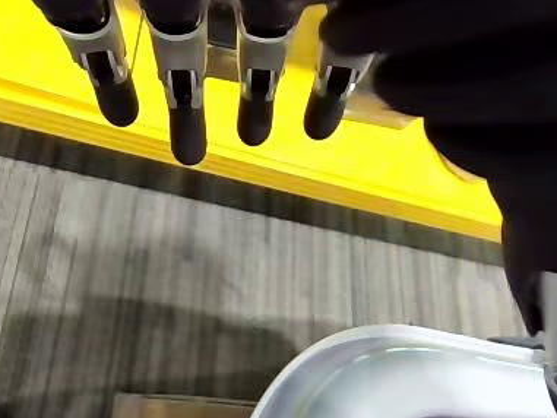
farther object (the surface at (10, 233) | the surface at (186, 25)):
The surface at (10, 233)
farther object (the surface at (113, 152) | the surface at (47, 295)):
The surface at (113, 152)
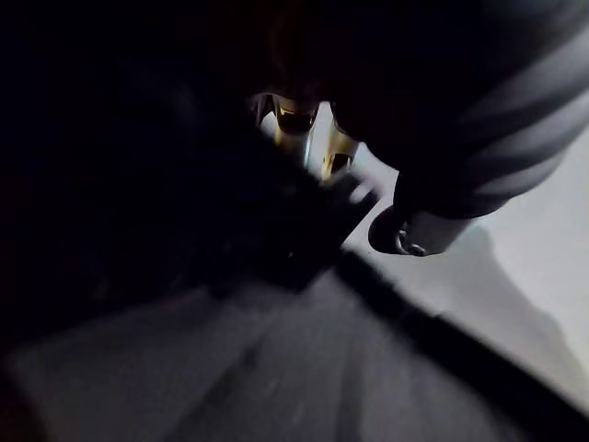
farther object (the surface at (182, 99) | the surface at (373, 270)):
The surface at (373, 270)
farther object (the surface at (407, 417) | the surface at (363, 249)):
The surface at (363, 249)
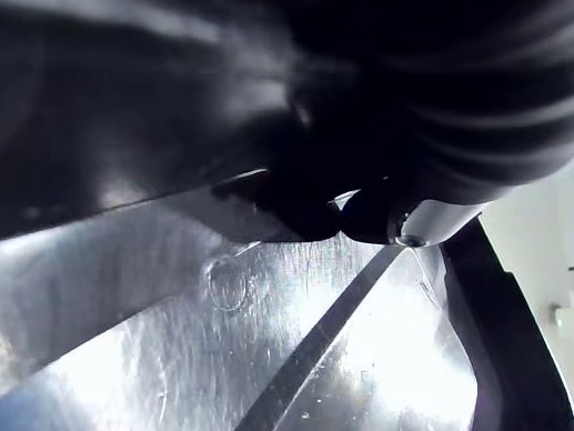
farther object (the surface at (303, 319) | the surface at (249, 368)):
The surface at (303, 319)
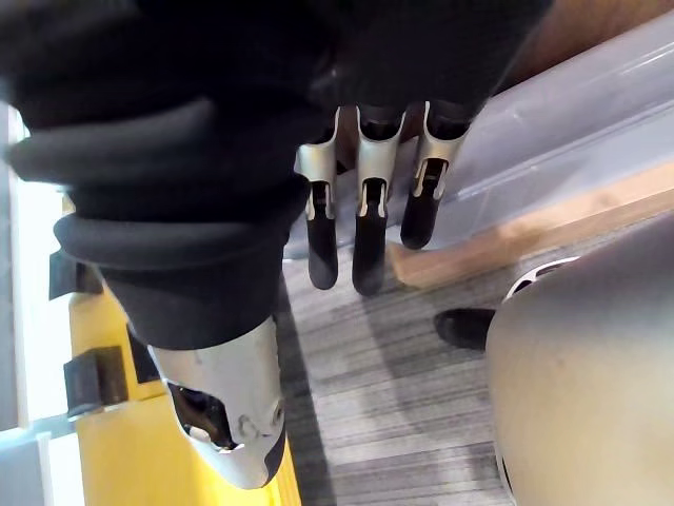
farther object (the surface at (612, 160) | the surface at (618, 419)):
The surface at (612, 160)
